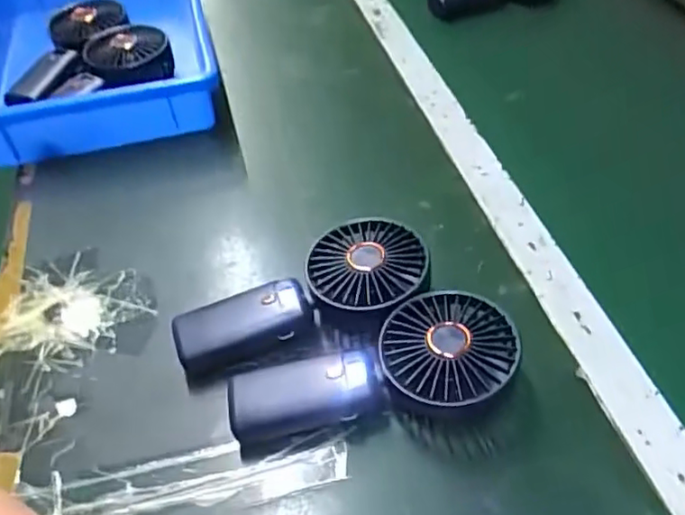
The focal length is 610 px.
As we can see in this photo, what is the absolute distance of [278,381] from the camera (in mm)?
384

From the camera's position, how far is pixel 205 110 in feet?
2.031

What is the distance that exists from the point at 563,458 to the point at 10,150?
21.72 inches

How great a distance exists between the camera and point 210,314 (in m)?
0.425

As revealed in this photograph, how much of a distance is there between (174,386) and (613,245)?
41.44 inches

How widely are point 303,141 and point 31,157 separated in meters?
0.358

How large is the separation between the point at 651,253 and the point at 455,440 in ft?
3.360

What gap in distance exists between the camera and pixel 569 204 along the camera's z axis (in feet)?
3.812

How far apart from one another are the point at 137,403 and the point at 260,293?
0.109m

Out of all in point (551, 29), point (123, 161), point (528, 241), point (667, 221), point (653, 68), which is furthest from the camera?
point (667, 221)

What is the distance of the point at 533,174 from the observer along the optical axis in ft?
3.657

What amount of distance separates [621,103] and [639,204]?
0.233m

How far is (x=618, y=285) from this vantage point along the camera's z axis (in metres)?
1.257

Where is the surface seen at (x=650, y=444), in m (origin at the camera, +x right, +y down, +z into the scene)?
(0.193, 0.117, 0.364)

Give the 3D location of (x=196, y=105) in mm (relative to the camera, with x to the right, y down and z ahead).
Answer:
(-141, -147, 609)

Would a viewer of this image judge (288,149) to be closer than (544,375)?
No

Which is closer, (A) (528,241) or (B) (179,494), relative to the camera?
(B) (179,494)

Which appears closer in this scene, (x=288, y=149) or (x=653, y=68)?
(x=288, y=149)

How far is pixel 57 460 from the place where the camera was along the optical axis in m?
0.381

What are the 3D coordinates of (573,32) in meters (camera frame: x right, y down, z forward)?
(0.345, -0.334, 0.908)

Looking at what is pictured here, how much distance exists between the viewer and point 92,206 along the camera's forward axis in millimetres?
615

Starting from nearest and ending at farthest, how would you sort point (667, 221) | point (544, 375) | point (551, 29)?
point (544, 375) → point (551, 29) → point (667, 221)

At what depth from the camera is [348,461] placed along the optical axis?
0.368m
